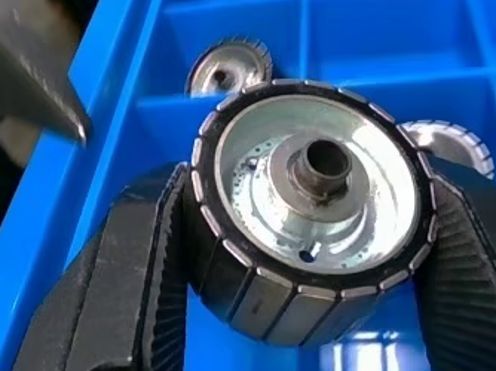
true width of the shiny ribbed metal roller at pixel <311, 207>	3.5 cm
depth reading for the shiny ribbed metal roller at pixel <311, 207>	8.1 cm
